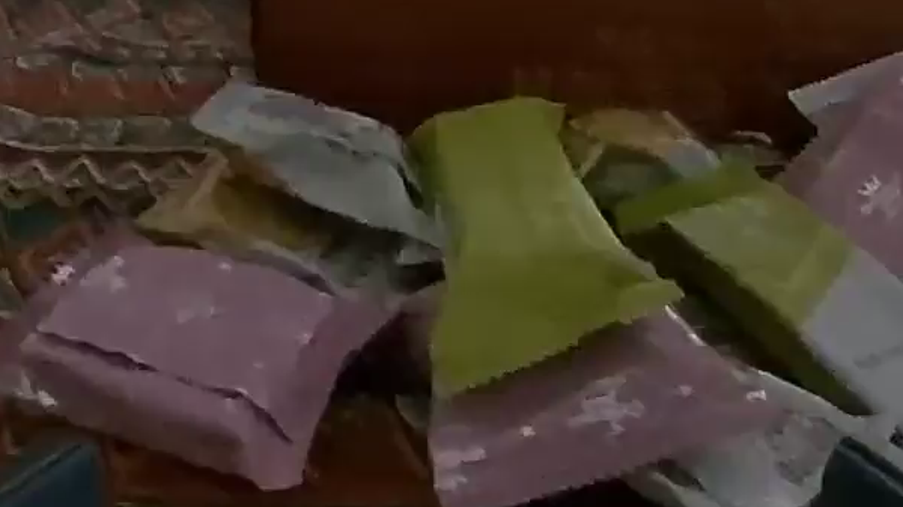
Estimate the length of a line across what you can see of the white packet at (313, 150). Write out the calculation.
True size ≈ 6.8 cm
Endpoints: (202, 106), (411, 190)
Apparent size = √((411 - 202)² + (190 - 106)²) = 225 px
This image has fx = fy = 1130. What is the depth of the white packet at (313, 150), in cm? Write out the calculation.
Depth = focal length × true size / apparent size = 1130 × 6.8 / 225 = 34.2 cm
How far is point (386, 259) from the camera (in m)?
0.334
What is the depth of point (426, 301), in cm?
30.4
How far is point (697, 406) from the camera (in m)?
0.245
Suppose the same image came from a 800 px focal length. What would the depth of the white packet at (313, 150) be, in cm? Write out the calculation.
Depth = focal length × true size / apparent size = 800 × 6.8 / 225 = 24.2 cm
